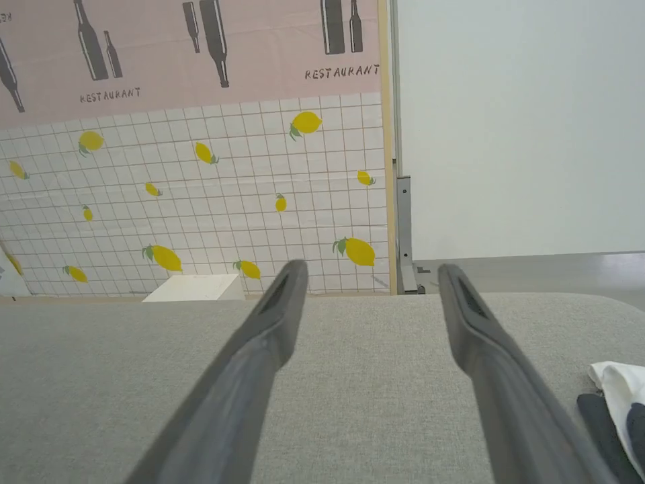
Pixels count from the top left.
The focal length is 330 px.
- closer to viewer the white partition near [569, 122] vs pixel [101, 323]: pixel [101, 323]
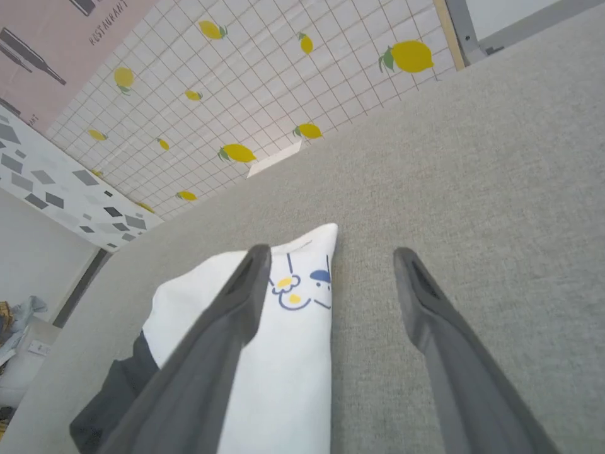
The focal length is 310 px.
- closer to viewer the garment near [290, 354] vs pixel [386, 64]: the garment near [290, 354]
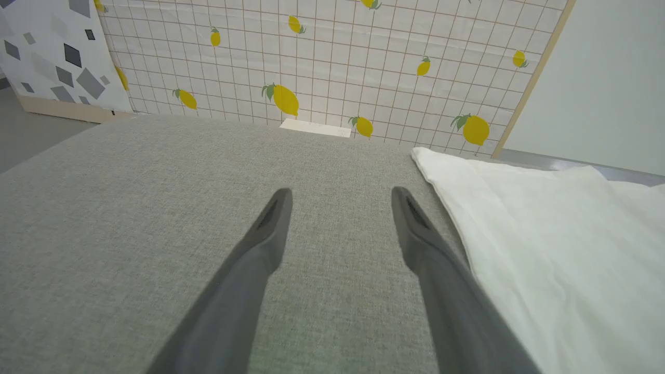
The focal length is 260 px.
- closer to viewer the pale wall near [598, 78] vs pixel [79, 107]: the pale wall near [598, 78]
